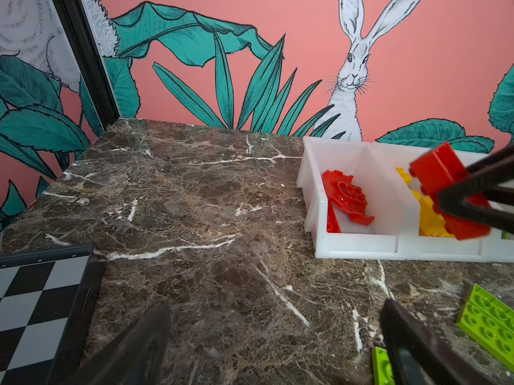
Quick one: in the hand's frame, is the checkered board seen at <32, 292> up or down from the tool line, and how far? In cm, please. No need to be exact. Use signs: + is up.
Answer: -8
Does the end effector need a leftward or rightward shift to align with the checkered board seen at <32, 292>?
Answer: left
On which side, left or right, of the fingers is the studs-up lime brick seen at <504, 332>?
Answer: right
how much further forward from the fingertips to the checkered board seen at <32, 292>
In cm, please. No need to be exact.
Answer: 7
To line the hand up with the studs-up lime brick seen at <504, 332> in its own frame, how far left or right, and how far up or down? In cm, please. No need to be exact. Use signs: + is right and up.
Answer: 26, -16
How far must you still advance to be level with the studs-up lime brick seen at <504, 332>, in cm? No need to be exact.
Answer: 8
